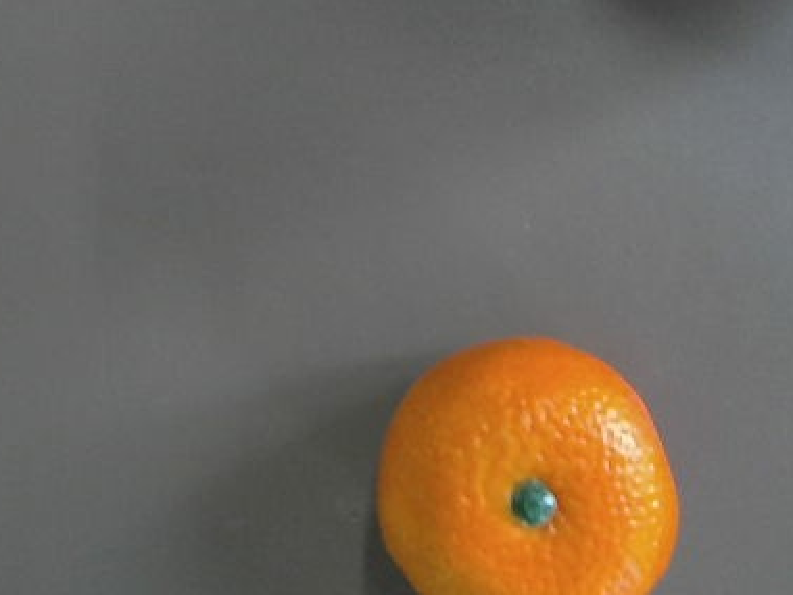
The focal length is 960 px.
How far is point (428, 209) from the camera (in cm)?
25.3
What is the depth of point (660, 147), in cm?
25.2
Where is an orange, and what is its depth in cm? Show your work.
Pixel: (524, 491)
Endpoints: (382, 535), (665, 454)
Span in pixels = √((665 − 382)² + (535 − 454)²) = 294 px
True span ≈ 6.4 cm
Depth = focal length × true span ÷ span in pixels = 960 × 6.4 ÷ 294 = 20.9 cm
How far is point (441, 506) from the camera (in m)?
0.200
